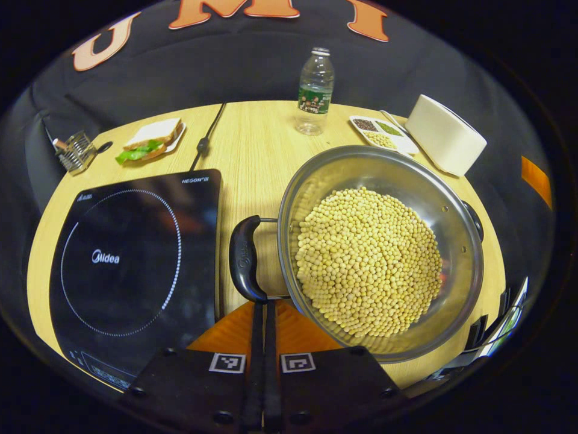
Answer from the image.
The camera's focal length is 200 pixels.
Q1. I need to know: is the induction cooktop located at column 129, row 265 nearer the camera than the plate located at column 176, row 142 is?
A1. Yes.

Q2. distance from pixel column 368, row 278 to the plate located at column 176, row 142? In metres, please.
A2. Roughly 0.391 m.

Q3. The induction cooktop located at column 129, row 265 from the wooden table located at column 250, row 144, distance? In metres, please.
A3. Roughly 0.282 m.

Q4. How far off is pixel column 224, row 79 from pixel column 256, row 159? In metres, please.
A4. Roughly 0.371 m.

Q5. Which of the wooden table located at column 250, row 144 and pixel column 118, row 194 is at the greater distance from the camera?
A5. The wooden table located at column 250, row 144.

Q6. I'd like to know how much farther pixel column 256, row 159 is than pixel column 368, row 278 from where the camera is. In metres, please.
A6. Roughly 0.106 m.

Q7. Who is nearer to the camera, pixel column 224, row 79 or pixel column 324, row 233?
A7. Pixel column 324, row 233.

